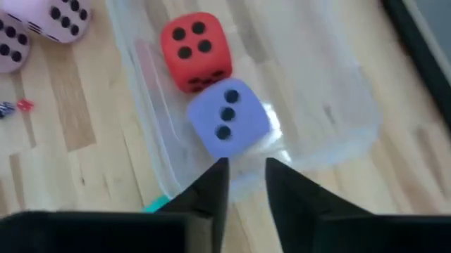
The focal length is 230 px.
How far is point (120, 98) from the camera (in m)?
0.355
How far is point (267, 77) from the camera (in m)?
0.352
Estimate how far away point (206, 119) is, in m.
0.260
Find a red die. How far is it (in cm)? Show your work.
Position in the image: (192, 48)
Edge pixels: (166, 63), (226, 38)
Size in pixels = sqrt((226 - 166)^2 + (63 - 38)^2) = 65 px
Actual size: about 7.8 cm
Distance from the camera = focal length * actual size / size in pixels = 230 * 7.8 / 65 = 27.6 cm
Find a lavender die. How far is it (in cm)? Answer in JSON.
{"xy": [228, 117], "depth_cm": 25.9}
